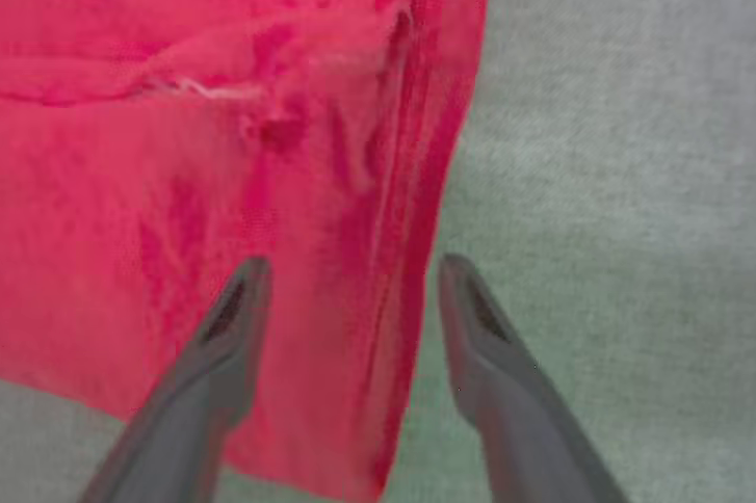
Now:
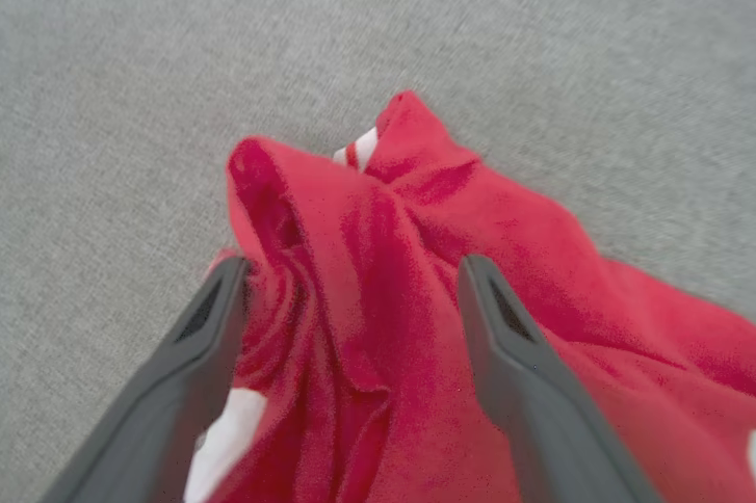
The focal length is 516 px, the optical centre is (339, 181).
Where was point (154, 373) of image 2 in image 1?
on the gripper
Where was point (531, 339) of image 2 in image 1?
on the gripper
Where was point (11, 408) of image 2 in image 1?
out of view
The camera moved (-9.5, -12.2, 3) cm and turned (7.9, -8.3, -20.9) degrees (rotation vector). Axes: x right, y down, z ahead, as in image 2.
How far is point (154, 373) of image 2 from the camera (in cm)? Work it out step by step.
Match in image 1: it moves with the camera, so can't triangulate
Depth ≈ 7.5 cm
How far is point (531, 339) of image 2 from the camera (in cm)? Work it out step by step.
Match in image 1: it moves with the camera, so can't triangulate
Depth ≈ 8.1 cm
